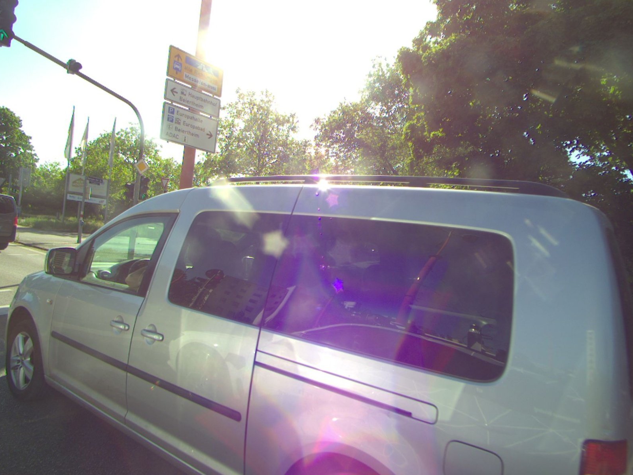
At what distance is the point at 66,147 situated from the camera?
33.7 metres

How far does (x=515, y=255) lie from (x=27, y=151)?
71.8 metres

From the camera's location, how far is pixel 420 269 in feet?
5.06

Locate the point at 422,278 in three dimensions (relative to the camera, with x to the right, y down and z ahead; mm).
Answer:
(409, 154, 1497)

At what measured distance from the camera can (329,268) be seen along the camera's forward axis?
1.71 meters

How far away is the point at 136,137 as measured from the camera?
40.3 meters

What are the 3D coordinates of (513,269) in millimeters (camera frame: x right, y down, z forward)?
(679, 106, 1335)

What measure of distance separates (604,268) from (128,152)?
42699 mm

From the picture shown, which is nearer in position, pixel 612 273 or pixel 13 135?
pixel 612 273

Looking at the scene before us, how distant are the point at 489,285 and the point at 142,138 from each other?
44.5 meters

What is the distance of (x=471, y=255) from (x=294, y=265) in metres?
0.79

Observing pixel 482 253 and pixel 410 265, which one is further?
pixel 410 265

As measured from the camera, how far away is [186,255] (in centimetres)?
224

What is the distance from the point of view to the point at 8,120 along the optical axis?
181 ft

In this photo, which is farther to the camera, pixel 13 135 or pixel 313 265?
pixel 13 135

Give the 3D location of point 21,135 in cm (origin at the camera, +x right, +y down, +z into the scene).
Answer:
(-4171, -1378, 5607)

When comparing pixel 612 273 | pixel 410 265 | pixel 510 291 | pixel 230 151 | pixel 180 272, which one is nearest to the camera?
pixel 612 273

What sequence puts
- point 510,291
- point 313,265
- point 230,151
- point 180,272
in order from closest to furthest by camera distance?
point 510,291 < point 313,265 < point 180,272 < point 230,151

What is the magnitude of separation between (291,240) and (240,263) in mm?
402

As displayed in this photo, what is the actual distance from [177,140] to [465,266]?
12.9 m

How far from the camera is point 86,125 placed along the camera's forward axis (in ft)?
120

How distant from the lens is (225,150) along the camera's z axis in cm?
3416

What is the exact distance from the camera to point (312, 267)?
1.80m
